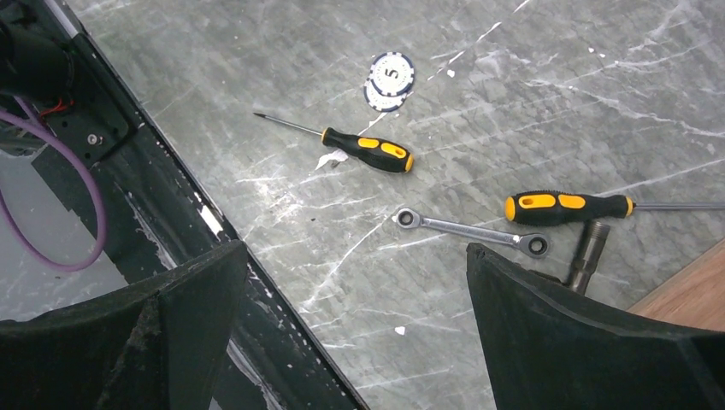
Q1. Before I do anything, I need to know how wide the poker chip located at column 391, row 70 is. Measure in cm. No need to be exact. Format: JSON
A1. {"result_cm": 4}

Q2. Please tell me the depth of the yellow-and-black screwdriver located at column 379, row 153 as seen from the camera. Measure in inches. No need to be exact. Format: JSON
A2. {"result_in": 13}

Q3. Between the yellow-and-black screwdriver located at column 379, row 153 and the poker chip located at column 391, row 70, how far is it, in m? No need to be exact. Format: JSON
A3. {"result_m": 0.08}

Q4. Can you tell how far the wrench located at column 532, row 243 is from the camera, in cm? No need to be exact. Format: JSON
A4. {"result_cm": 33}

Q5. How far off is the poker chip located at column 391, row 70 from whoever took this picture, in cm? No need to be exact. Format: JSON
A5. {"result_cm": 34}

